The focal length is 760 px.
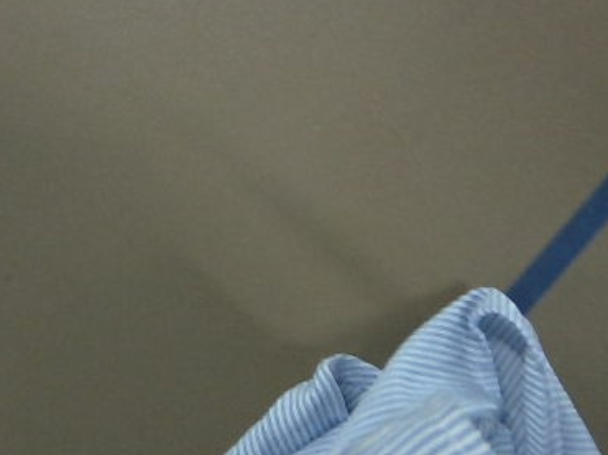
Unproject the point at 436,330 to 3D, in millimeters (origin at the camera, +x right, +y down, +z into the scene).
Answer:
(38, 30, 224)

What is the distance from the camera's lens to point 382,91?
0.260 m

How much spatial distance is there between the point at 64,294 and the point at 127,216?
36 mm

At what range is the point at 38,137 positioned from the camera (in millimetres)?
273

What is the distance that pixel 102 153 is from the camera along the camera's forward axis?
0.885ft

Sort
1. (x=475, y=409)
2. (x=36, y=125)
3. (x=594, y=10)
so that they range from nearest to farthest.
(x=475, y=409) < (x=594, y=10) < (x=36, y=125)

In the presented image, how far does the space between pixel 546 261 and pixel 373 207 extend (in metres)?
0.059

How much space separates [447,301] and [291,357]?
2.20 inches

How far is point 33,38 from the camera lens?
0.900ft

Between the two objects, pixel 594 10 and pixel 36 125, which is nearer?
pixel 594 10

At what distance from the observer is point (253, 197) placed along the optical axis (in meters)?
0.264

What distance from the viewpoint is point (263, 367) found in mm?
263

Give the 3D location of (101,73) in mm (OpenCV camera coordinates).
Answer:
(-74, -56, 271)

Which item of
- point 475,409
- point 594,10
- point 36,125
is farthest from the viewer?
point 36,125

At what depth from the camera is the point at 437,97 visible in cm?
25.7

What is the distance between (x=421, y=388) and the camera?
0.688ft

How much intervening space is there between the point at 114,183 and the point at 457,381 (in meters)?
0.135

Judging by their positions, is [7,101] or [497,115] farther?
[7,101]

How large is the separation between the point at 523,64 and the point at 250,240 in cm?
11.0

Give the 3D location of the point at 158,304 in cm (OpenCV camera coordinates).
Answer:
(-5.1, 2.7, 26.7)

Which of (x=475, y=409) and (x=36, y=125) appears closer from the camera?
(x=475, y=409)

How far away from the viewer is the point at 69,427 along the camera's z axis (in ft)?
0.883

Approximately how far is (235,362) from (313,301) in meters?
0.034
